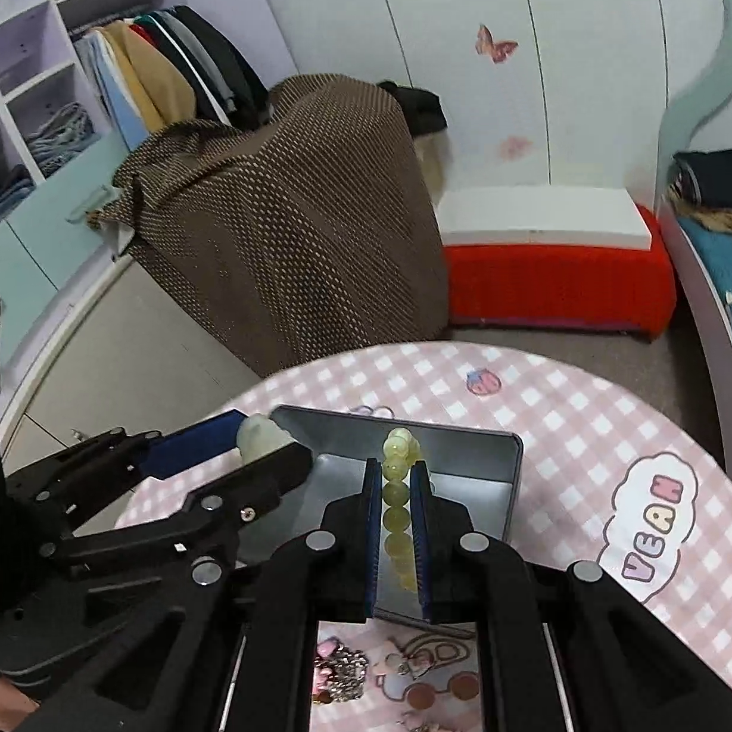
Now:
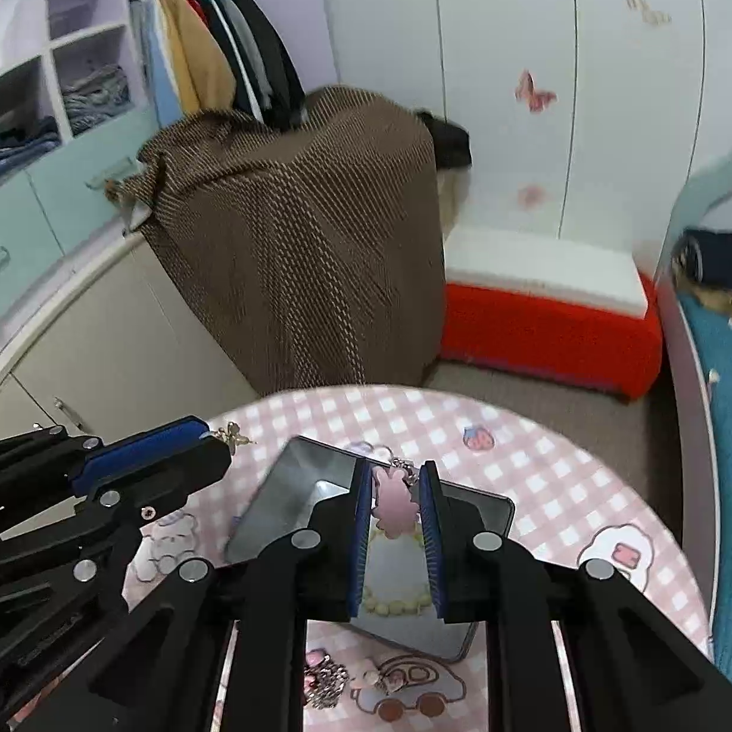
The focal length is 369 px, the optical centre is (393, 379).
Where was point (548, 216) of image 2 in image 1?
[534, 164]
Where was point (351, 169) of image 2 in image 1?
[321, 147]
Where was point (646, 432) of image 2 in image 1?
[672, 368]
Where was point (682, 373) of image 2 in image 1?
[698, 298]
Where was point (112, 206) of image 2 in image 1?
[96, 234]
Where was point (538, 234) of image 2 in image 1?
[528, 184]
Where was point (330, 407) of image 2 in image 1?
[325, 376]
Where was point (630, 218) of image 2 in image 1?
[617, 152]
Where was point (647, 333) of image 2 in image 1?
[656, 264]
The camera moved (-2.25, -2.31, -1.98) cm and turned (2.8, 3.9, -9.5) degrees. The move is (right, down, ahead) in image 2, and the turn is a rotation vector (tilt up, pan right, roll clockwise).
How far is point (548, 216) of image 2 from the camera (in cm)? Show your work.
Same point in image 1: (534, 164)
Lens distortion: too large to triangulate
Depth by eye: about 105.7 cm
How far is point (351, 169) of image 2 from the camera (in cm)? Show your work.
Same point in image 1: (321, 147)
Lens distortion: too large to triangulate
Depth by eye: about 55.6 cm
